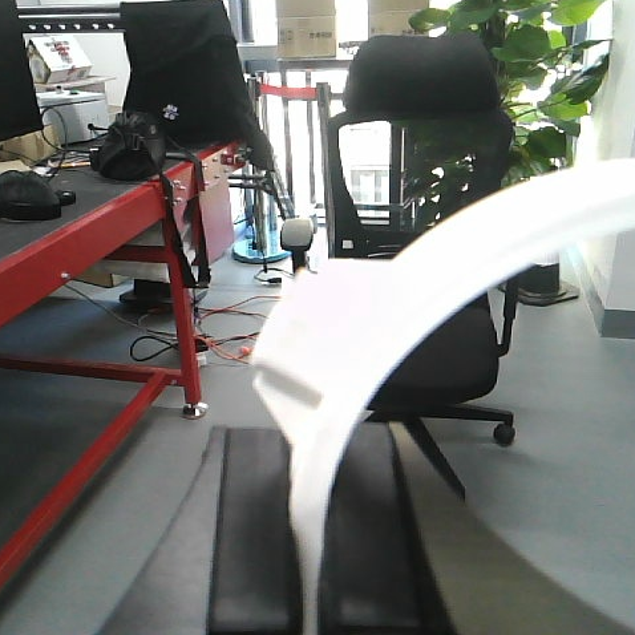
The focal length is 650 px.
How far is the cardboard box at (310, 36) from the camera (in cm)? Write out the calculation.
Real size ≈ 24.9 cm
Edges: (277, 38), (336, 36)
Size in pixels = √((336 − 277)² + (38 − 36)²) = 59 px
Distance = focal length × real size / size in pixels = 650 × 24.9 / 59 = 274.3 cm
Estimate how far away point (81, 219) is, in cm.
145.5
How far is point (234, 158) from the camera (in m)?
2.188
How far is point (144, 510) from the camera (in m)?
1.688
